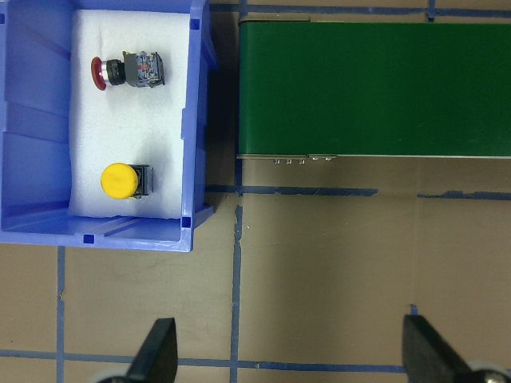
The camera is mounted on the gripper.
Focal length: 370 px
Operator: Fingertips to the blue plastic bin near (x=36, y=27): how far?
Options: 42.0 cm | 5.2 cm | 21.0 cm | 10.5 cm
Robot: 42.0 cm
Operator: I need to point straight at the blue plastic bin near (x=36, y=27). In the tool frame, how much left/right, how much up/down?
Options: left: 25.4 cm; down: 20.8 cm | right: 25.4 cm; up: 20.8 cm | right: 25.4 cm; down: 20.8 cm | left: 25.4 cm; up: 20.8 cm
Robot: left: 25.4 cm; up: 20.8 cm
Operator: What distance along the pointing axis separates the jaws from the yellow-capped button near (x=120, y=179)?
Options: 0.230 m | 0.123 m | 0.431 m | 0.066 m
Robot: 0.230 m
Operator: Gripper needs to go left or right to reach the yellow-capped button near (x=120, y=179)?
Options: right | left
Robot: left
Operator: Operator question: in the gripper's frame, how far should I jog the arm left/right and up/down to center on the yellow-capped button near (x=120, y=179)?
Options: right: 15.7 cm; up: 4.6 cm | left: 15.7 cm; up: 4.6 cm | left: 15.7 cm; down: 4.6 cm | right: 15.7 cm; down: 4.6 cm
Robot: left: 15.7 cm; up: 4.6 cm
